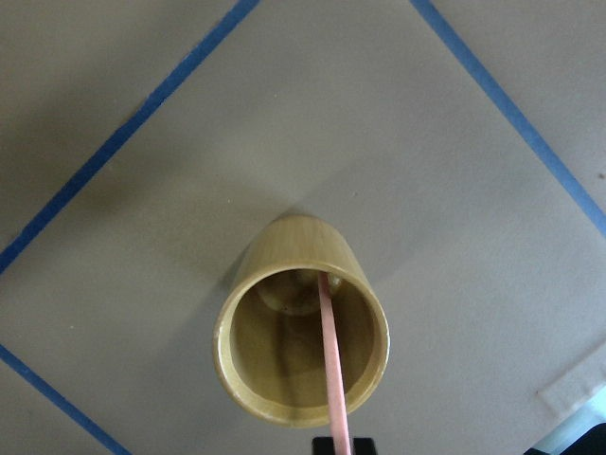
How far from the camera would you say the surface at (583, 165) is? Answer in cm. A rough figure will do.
The surface at (583, 165) has a depth from the camera of 32 cm.

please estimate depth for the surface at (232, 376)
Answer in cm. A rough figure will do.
The distance from the camera to the surface at (232, 376) is 22 cm.

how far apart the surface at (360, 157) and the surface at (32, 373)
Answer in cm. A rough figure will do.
The distance of the surface at (360, 157) from the surface at (32, 373) is about 30 cm.

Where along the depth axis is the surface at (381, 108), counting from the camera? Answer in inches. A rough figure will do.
Looking through the camera, the surface at (381, 108) is about 12 in away.

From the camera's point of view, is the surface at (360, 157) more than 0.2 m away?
Yep

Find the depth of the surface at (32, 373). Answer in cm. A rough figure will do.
The surface at (32, 373) appears at a camera distance of 34 cm.

